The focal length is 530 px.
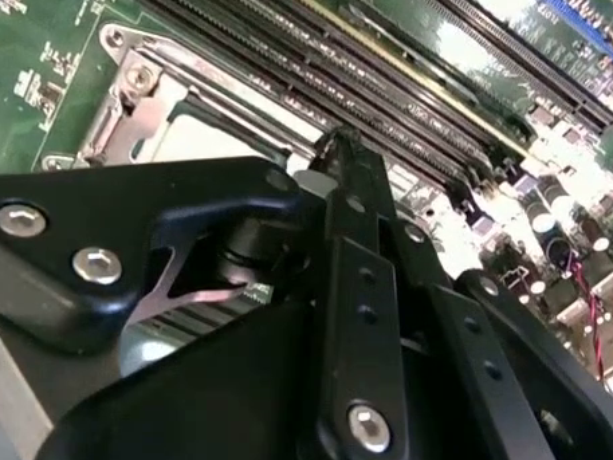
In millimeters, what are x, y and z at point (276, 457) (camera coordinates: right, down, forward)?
(-4, 27, 65)

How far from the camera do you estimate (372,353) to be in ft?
0.255

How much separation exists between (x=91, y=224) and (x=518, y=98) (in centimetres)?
14.7

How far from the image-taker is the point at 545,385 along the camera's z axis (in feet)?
0.331

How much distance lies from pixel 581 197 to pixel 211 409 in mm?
180

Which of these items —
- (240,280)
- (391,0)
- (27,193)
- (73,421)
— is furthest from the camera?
(391,0)

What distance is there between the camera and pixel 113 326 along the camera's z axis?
7.5 cm

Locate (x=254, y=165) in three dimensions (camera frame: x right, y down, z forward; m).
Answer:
(-0.012, -0.014, 0.117)

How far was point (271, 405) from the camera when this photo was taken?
0.072m

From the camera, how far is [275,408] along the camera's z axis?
72 millimetres

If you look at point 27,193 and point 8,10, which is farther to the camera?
point 8,10

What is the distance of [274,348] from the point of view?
0.265 feet

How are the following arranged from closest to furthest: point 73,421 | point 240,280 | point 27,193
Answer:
point 73,421
point 27,193
point 240,280

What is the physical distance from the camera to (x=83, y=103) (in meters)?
0.179

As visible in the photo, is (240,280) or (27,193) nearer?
(27,193)

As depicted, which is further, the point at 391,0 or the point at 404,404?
the point at 391,0

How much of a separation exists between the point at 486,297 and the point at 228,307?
14.1 centimetres

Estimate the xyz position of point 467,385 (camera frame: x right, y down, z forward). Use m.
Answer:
(0.024, 0.023, 0.081)

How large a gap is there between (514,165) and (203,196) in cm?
11.7

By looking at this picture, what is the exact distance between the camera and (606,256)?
0.207m

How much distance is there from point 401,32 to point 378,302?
4.13 inches

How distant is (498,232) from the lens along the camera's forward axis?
0.210 metres
